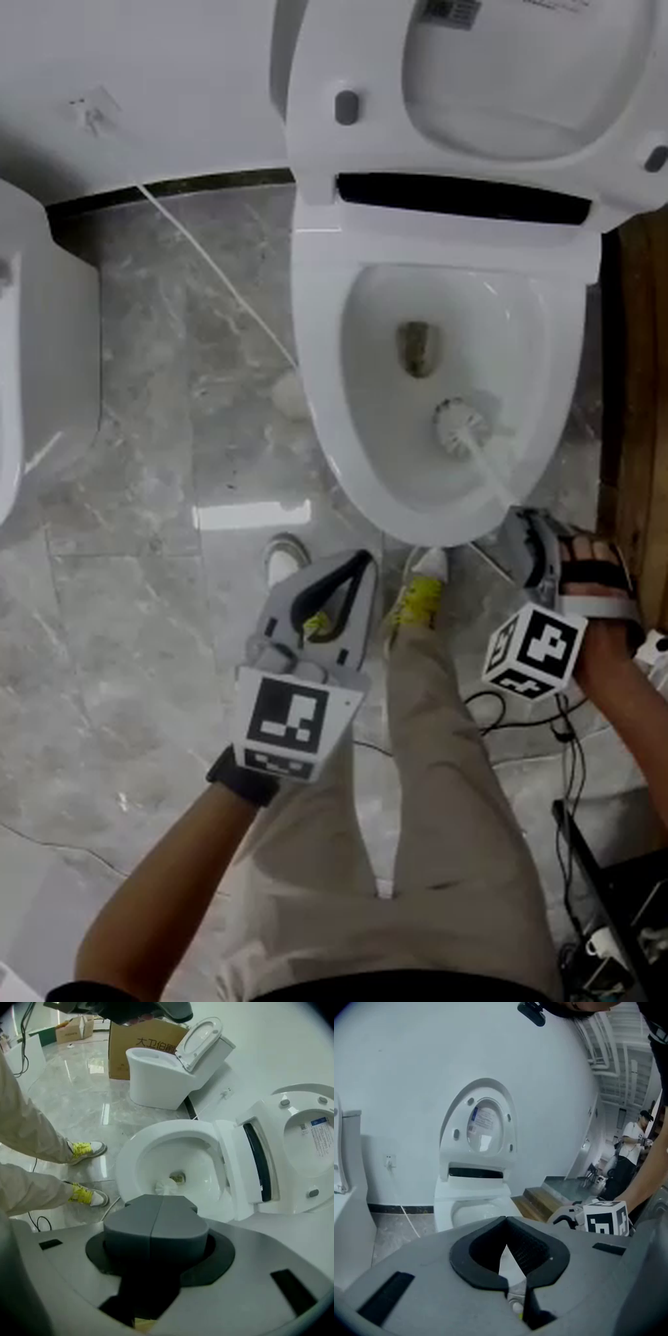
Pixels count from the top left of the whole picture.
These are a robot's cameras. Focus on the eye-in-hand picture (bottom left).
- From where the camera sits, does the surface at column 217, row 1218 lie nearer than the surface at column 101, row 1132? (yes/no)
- yes
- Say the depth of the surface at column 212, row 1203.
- Roughly 38.7 centimetres.
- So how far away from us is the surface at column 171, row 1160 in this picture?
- Approximately 48.0 centimetres.
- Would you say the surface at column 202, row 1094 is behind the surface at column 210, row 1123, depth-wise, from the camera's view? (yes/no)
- yes
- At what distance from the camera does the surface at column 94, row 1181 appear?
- 51.3 centimetres from the camera.
